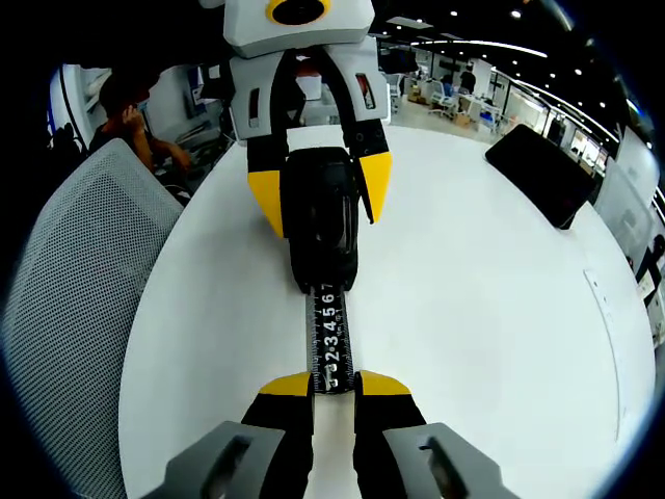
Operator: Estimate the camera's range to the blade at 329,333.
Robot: 132 mm
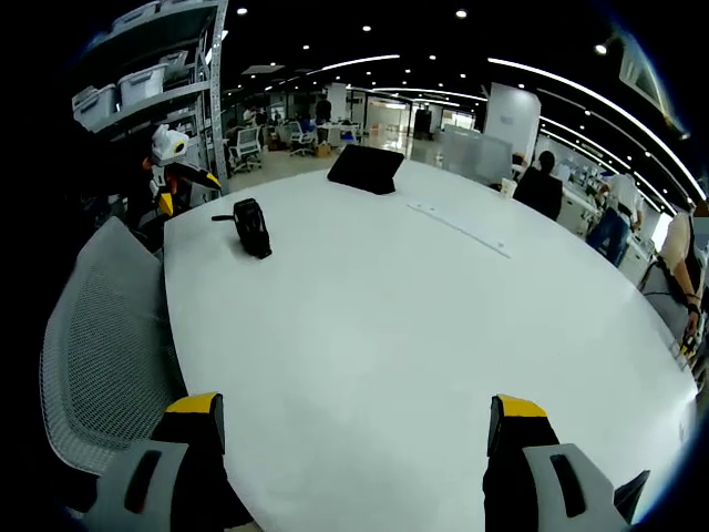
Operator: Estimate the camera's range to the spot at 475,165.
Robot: 1014 mm
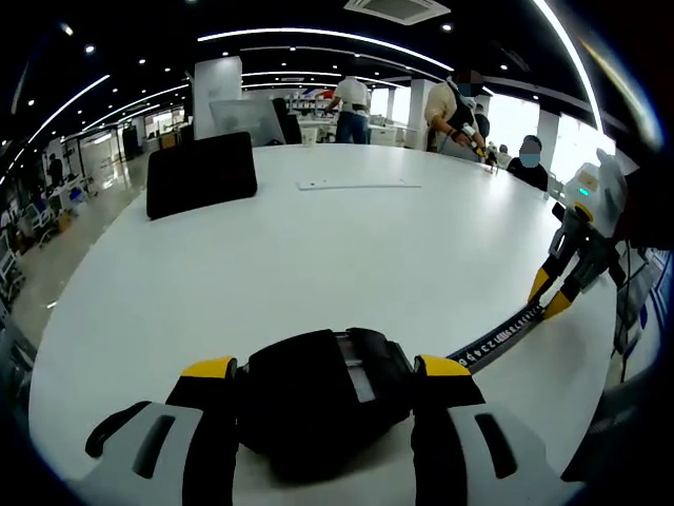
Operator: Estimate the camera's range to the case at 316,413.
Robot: 62 mm
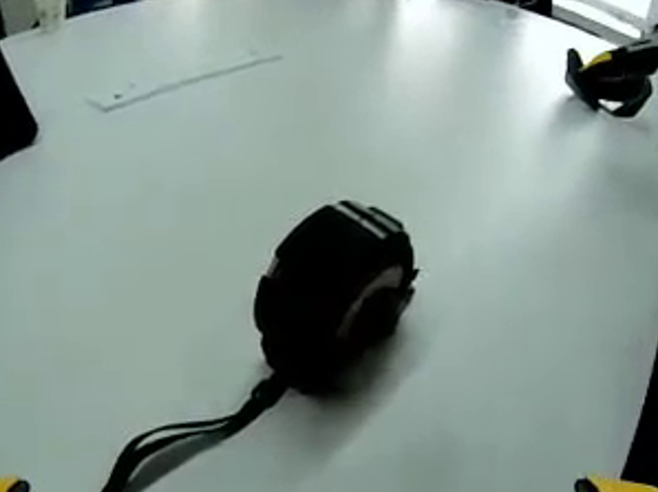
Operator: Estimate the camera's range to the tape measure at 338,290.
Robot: 202 mm
